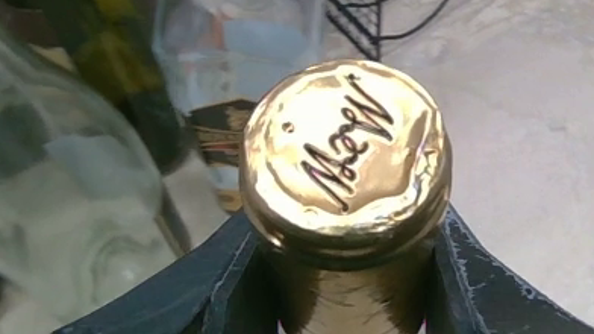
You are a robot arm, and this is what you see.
From the gold cap @ (343, 161), is the bottle @ (241, 3) down or up in the frame?
Answer:
up
To bring the gold cap @ (343, 161) to the bottle @ (241, 3), should the robot move it toward the left or the right side of the image?
Answer:
left
In this gripper camera view, is the gold cap @ (343, 161) narrow enough to fit between fingers that open to 7.6 centimetres? Reply YES or NO.
Answer:
YES
If the bottle @ (241, 3) is the reference, is the gold cap @ (343, 161) closer to the camera or farther away?
Answer:
closer
